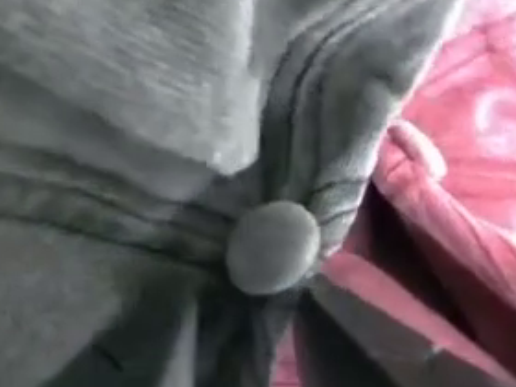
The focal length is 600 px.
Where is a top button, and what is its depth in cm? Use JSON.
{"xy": [273, 251], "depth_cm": 9.6}
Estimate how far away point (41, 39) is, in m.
0.082
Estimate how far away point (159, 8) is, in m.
0.087
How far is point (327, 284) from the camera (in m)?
0.098
